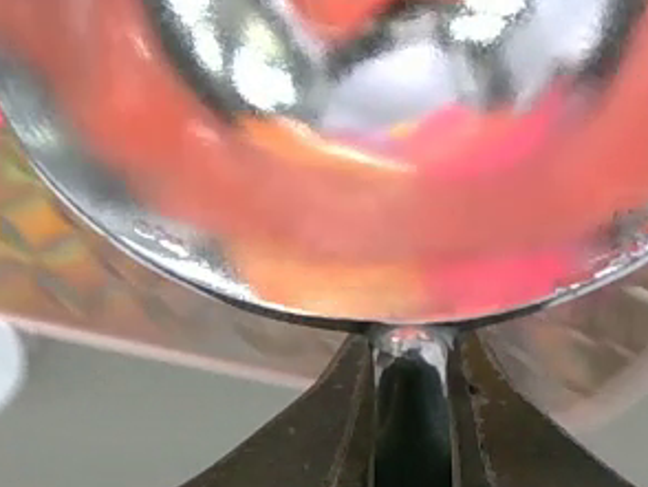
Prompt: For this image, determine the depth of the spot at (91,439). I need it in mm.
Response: About 261 mm from the camera.

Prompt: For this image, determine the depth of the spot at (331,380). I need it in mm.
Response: About 113 mm from the camera.

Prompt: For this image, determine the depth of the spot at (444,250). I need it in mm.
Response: About 126 mm from the camera.

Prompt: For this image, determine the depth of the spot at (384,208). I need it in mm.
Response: About 126 mm from the camera.

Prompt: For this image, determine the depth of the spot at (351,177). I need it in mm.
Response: About 126 mm from the camera.

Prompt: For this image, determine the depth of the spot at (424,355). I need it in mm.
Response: About 121 mm from the camera.

